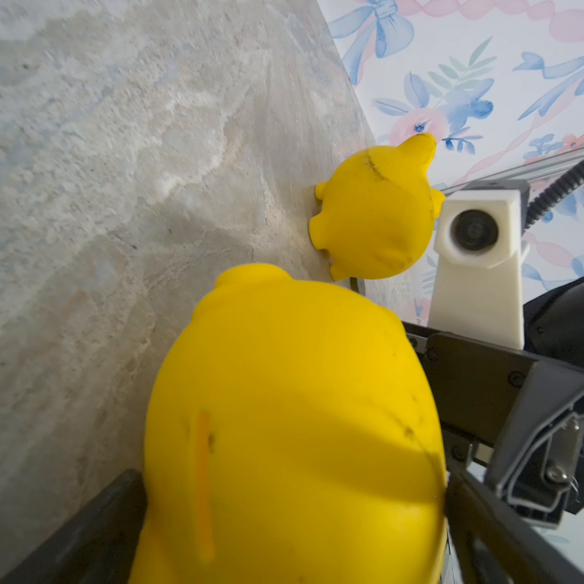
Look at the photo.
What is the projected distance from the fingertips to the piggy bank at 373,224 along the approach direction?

approximately 193 mm

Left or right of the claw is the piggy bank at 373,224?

right

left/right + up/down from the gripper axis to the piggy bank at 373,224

right 61 mm, then up 20 mm

